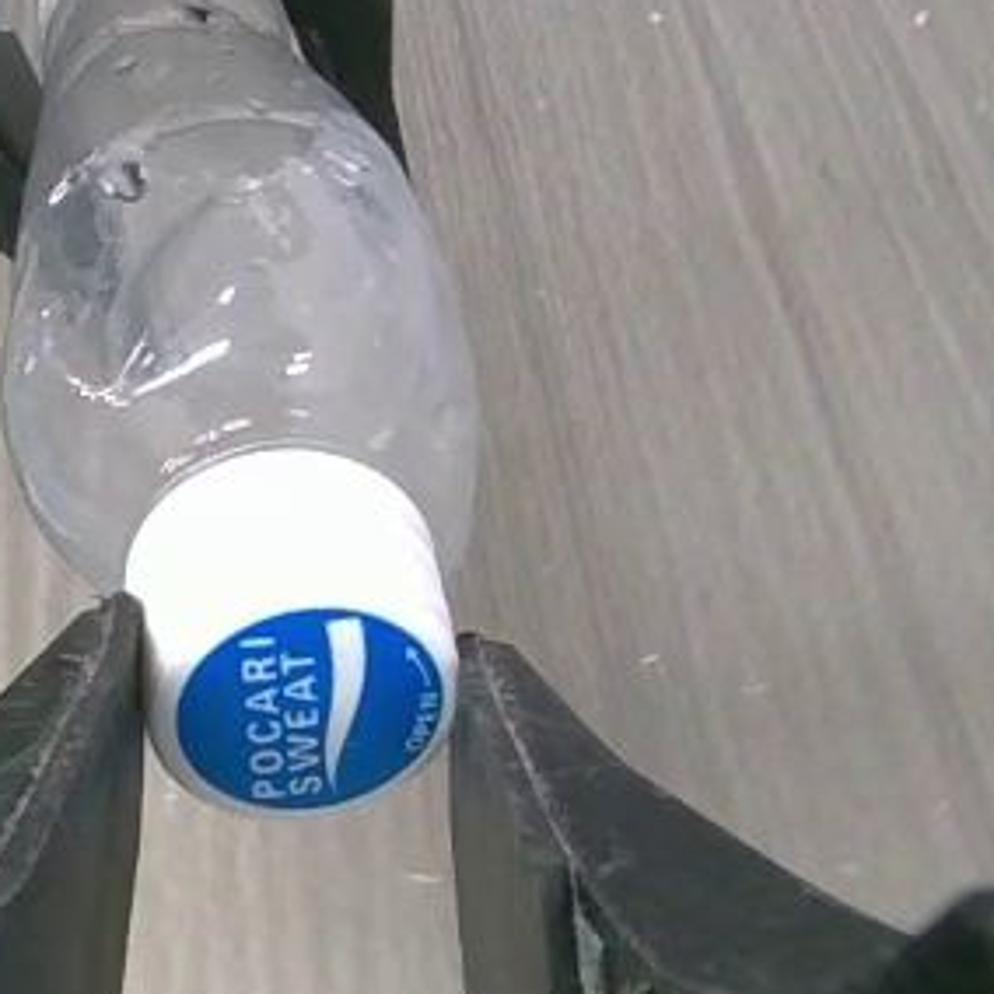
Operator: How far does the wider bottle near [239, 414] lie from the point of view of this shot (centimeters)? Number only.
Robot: 15.7
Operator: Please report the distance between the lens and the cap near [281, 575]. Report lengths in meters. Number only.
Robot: 0.137
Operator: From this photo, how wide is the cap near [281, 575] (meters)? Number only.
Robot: 0.028
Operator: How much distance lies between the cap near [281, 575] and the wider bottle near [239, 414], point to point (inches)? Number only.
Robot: 1.0
